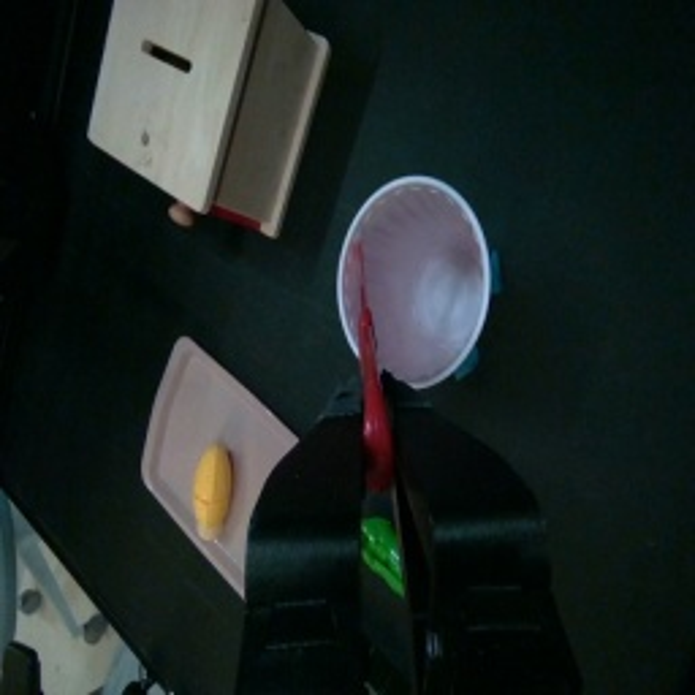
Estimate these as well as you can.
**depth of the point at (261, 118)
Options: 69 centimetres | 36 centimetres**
36 centimetres

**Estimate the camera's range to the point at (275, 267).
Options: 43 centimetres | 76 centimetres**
43 centimetres

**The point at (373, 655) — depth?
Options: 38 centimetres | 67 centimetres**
38 centimetres

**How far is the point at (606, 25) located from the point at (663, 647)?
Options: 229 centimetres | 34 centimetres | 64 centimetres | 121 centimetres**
34 centimetres

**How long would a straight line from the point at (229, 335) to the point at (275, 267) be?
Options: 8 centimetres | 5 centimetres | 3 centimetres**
8 centimetres

